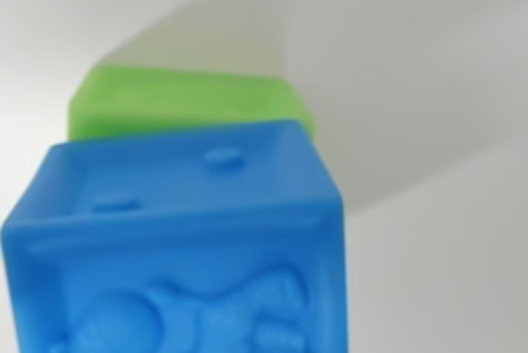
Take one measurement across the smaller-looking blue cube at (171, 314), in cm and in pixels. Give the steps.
Physical span ≈ 5.4 cm
Endpoints: (16, 329), (345, 299)
Span in pixels = √((345 − 16)² + (329 − 299)²) = 330 px
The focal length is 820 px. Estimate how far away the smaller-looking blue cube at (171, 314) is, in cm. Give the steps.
Depth = focal length × physical span / span in pixels = 820 × 5.4 / 330 = 13.4 cm
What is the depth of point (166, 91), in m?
0.196
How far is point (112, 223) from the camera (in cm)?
13.2
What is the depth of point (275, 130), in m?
0.171
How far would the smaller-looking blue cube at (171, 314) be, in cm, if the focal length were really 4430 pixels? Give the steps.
Depth = focal length × physical span / span in pixels = 4430 × 5.4 / 330 = 72.5 cm
